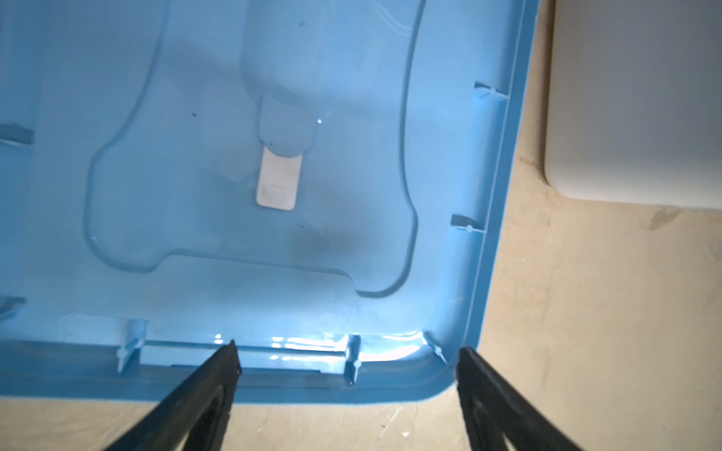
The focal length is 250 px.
pixel of the blue lid	(234, 233)
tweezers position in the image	Not found
